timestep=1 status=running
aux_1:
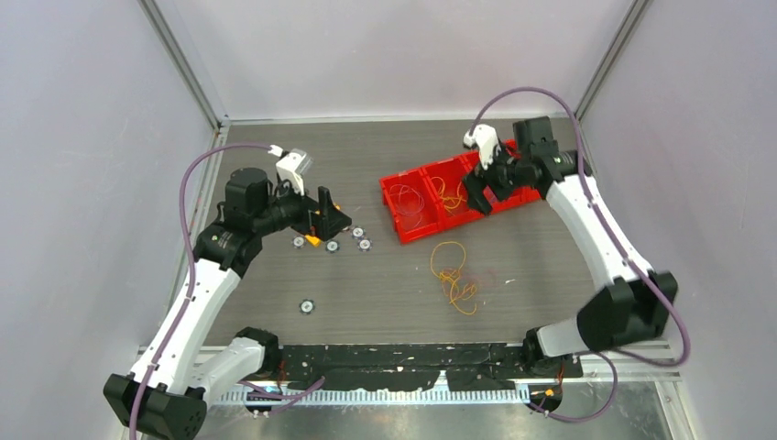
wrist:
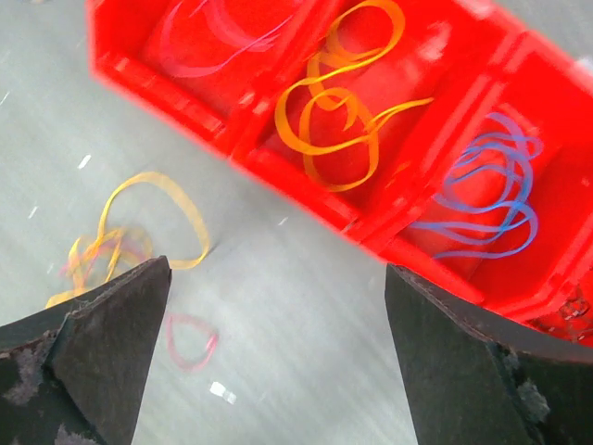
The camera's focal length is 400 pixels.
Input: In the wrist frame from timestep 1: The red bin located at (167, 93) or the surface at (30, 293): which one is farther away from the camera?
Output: the surface at (30, 293)
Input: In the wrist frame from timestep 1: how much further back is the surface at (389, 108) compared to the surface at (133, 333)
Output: about 22 cm
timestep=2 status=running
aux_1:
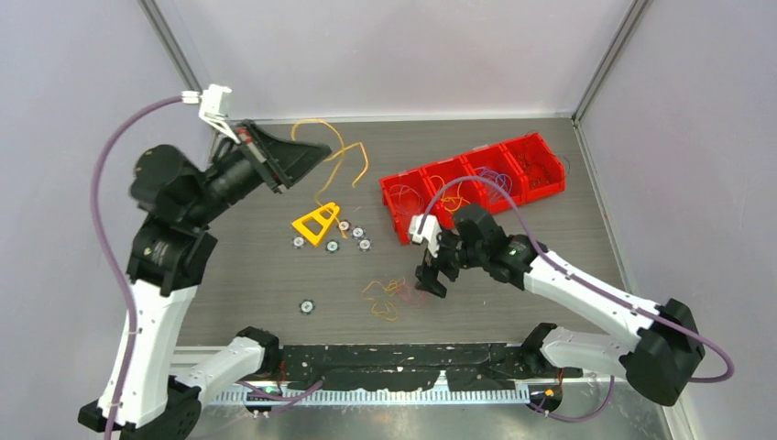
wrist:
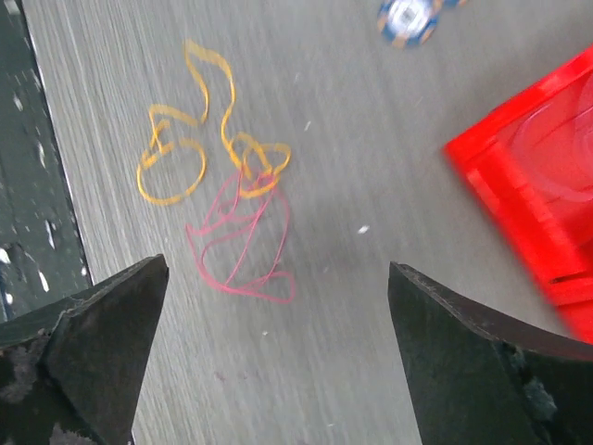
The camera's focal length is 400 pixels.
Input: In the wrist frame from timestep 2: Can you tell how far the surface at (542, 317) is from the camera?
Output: about 28 cm
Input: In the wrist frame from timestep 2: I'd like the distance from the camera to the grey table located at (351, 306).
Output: about 27 cm
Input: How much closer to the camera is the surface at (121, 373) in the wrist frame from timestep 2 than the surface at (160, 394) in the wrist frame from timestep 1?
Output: 25 cm
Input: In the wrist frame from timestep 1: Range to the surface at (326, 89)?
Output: about 33 cm
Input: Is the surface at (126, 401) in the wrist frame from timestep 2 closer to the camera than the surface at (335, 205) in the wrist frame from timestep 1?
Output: yes
